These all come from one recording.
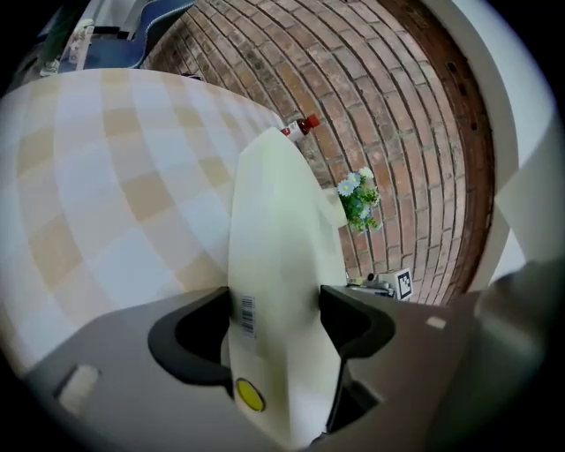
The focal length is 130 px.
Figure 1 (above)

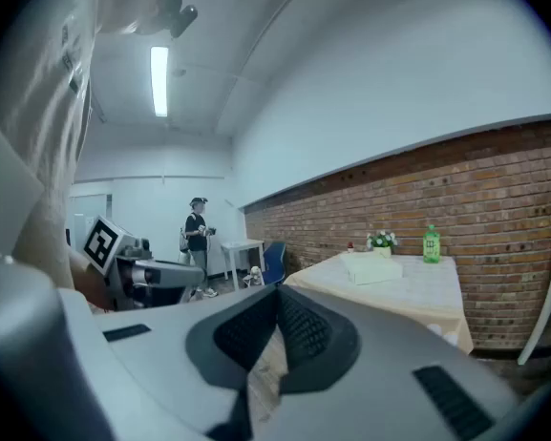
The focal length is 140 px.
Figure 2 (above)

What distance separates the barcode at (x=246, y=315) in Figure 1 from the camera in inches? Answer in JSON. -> {"value_in": 2.8}
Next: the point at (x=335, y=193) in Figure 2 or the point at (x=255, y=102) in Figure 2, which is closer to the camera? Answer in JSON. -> {"value": "point at (x=335, y=193) in Figure 2"}
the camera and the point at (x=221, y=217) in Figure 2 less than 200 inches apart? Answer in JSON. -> {"value": true}
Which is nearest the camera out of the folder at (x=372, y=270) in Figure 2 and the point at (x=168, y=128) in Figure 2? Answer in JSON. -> {"value": "folder at (x=372, y=270) in Figure 2"}
